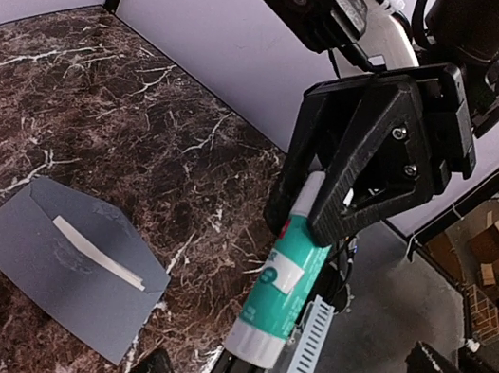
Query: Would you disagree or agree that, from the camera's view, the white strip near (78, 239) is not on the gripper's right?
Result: agree
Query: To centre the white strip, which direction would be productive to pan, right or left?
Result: left
